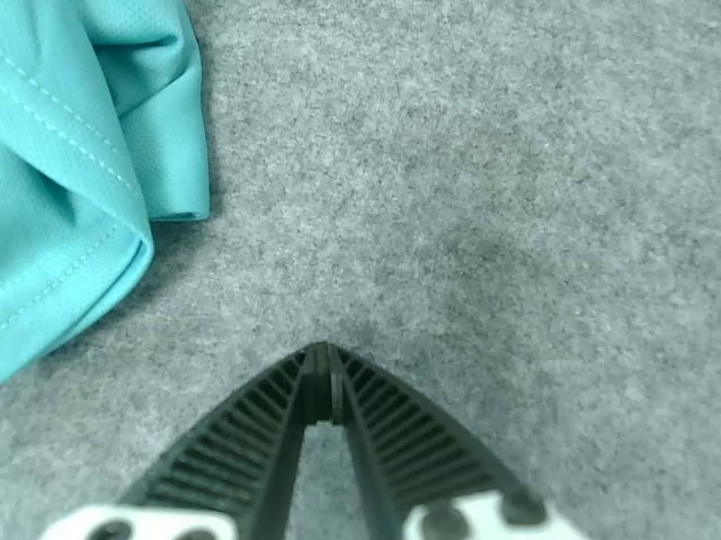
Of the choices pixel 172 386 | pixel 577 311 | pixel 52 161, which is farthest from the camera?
pixel 577 311

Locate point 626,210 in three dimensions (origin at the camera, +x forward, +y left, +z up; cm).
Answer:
(18.3, -9.6, 2.2)

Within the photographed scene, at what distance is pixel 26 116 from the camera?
11.9cm

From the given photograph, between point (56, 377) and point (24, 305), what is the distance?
28mm

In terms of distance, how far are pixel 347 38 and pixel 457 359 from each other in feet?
0.39

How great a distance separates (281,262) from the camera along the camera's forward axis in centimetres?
16.0

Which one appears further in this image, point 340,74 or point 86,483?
point 340,74

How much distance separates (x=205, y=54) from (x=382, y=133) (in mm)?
65

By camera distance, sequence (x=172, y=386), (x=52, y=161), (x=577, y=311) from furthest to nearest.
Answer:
(x=577, y=311) > (x=172, y=386) > (x=52, y=161)

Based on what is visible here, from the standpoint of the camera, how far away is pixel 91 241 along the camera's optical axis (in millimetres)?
136

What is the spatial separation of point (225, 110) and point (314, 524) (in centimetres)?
13.1

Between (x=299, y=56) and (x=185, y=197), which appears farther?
(x=299, y=56)

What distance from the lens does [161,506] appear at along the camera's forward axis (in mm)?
77

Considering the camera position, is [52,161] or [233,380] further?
[233,380]

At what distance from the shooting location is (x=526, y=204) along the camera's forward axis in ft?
0.58

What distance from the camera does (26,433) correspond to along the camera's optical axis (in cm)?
13.8

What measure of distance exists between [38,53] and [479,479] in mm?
135

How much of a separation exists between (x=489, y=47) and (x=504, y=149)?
0.04 metres

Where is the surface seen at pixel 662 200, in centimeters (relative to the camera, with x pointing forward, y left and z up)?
(18.6, -11.1, 2.6)

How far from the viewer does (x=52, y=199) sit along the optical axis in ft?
0.45

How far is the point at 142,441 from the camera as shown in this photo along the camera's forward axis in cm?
14.1

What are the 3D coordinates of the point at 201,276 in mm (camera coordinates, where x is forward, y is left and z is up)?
(156, 48, -1)

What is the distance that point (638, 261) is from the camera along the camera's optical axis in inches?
7.03
